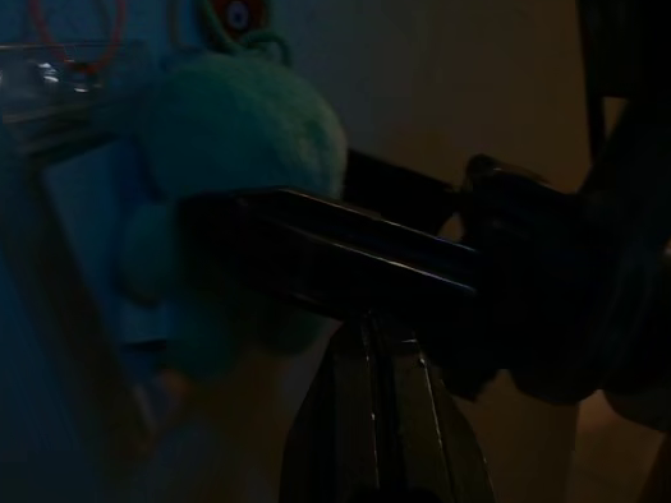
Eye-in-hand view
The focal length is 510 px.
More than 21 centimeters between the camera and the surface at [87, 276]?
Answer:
no
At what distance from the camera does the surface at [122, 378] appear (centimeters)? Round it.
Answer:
Its depth is about 16 centimeters.
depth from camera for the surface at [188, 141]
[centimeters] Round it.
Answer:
It's about 14 centimeters away.
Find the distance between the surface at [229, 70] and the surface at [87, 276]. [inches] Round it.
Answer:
approx 3 inches
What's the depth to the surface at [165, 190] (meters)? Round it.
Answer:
Looks like 0.14 meters.
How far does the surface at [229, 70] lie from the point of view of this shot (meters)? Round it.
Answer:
Roughly 0.14 meters.
